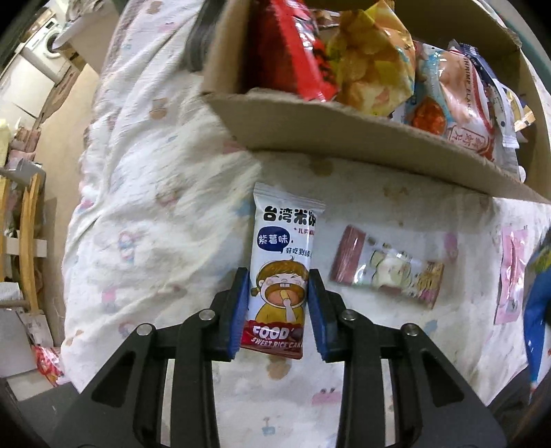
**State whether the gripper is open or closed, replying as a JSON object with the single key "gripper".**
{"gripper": "open"}

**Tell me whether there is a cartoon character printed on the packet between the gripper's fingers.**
Yes, there is.

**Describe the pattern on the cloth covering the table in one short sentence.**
The cloth is white with small, faded multicoloured designs scattered across it.

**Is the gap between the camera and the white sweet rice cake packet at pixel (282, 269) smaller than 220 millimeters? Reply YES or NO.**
YES

